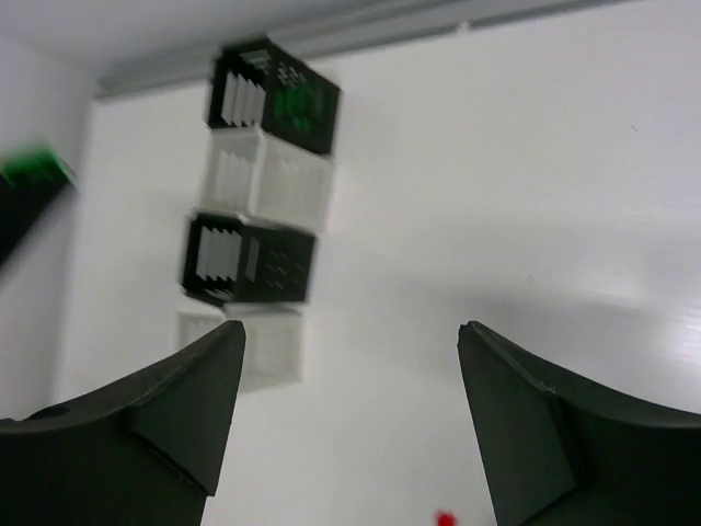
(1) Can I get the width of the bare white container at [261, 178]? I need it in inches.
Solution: About 2.9 inches.
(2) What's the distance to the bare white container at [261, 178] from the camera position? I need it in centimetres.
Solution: Roughly 38.1 centimetres.
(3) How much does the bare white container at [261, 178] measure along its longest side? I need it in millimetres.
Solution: Roughly 126 millimetres.
